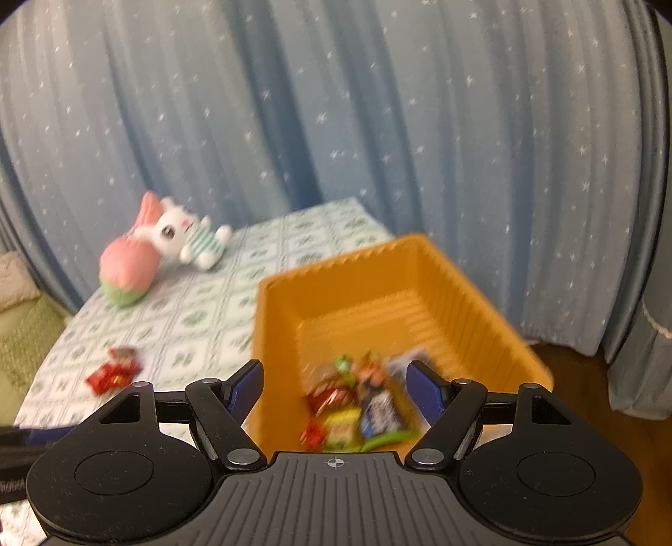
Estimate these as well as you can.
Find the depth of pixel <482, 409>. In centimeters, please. 8.0 centimeters
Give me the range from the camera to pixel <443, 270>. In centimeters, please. 32.2 centimeters
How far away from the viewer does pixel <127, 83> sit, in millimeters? 643 millimeters
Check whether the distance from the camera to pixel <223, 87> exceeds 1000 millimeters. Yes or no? no
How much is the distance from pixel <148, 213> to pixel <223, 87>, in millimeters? 355 millimeters
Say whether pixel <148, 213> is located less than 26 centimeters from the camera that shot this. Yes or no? no
